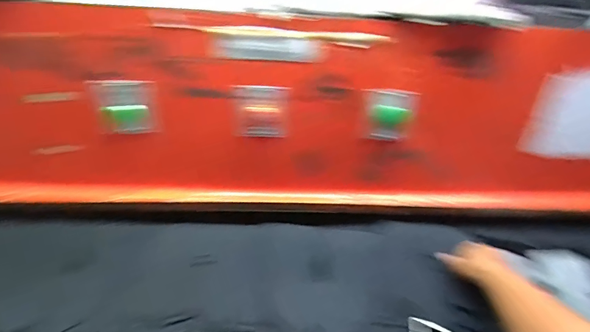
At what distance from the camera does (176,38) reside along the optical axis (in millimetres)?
595

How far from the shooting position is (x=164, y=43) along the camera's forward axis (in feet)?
1.97

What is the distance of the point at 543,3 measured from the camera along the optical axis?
0.65 m

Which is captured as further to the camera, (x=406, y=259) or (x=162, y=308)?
(x=406, y=259)

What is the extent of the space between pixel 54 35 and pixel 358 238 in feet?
1.98

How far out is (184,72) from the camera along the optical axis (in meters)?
0.62

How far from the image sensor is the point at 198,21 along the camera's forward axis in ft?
1.89

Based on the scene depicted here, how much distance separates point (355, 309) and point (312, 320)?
0.07 metres

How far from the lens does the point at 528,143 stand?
956 millimetres

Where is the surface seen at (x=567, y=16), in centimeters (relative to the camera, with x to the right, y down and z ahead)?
(38.5, -21.0, 54.6)

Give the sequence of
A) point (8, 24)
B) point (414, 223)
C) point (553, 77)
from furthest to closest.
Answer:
point (414, 223) → point (553, 77) → point (8, 24)

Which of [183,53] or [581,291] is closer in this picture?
[183,53]

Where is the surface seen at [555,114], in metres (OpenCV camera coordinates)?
(0.507, -0.100, 0.754)

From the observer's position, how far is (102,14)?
0.58 meters

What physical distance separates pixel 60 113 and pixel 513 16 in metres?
0.69

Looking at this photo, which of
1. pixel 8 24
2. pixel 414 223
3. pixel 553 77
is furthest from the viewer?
pixel 414 223

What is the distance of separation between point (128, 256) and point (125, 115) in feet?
0.77

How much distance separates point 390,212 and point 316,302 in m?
0.26

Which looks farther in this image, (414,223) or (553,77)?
(414,223)

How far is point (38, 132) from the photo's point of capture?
2.117 feet

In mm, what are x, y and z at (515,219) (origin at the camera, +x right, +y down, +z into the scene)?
(424, 103, 744)

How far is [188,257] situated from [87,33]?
0.39 m

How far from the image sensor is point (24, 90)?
618 mm
